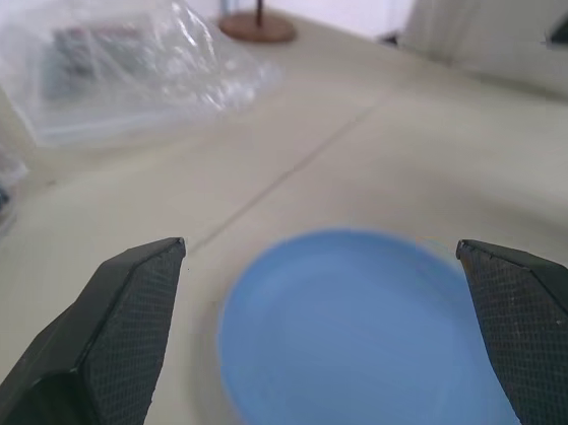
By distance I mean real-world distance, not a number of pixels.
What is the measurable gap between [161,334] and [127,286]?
0.72 inches

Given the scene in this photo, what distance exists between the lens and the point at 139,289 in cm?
7.4

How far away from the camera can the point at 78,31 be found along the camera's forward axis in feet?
1.596

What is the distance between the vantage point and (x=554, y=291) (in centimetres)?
6.9

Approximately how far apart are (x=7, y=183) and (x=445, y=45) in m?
0.674

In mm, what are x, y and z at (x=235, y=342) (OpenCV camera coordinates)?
(-30, 81, 247)

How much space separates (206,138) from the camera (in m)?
0.447

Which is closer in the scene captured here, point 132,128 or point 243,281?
point 243,281

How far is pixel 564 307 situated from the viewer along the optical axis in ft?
0.216

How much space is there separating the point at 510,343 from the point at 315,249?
236 millimetres

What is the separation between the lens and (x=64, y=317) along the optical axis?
6.4 cm

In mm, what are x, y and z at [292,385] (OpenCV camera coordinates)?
(5, 102, 232)

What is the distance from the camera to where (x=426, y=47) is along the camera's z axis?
0.709 metres

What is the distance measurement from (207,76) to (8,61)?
0.228 metres

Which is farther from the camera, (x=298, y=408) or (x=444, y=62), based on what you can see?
(x=444, y=62)

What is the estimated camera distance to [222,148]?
43.5 cm

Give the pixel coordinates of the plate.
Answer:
(367, 352)

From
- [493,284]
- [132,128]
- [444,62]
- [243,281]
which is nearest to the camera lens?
[493,284]
